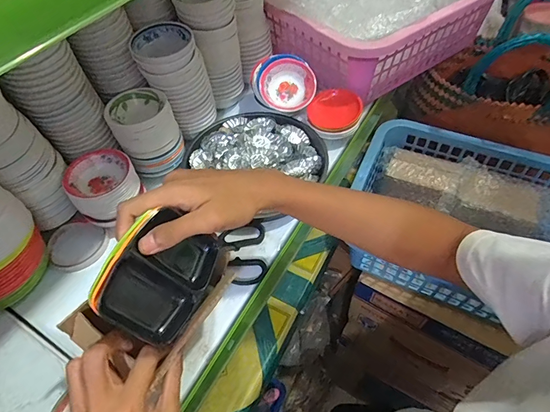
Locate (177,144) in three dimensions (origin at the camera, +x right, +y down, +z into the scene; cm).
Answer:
(-15.1, -9.6, 56.2)

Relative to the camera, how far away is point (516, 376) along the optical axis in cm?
32.8

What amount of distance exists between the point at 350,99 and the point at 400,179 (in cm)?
21.2

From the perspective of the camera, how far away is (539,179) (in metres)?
0.685

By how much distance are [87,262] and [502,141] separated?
2.441 ft

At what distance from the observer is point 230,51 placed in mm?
594

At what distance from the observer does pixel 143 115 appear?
53.9cm

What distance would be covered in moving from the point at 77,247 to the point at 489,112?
2.330 ft

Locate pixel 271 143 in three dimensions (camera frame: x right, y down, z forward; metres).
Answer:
(-0.006, -0.098, 0.567)

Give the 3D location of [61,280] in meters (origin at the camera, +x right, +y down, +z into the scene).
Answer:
(-0.283, 0.098, 0.489)

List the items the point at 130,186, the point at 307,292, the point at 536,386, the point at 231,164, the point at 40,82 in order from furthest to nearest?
the point at 307,292
the point at 231,164
the point at 130,186
the point at 40,82
the point at 536,386

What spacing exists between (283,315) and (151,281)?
1.046ft

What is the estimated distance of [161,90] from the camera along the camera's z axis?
53.4 centimetres

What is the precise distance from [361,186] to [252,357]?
0.349 meters

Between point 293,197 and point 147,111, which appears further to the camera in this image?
point 147,111

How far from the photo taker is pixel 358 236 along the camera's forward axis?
1.302 ft

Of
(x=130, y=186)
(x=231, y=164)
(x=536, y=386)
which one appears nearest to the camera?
(x=536, y=386)

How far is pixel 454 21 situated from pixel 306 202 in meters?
0.488

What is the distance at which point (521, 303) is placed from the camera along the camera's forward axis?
1.050ft

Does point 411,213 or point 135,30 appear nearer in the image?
point 411,213

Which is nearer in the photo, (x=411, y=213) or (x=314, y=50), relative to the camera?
(x=411, y=213)

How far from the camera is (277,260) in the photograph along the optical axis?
50.6 cm

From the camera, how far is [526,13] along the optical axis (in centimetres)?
163.9
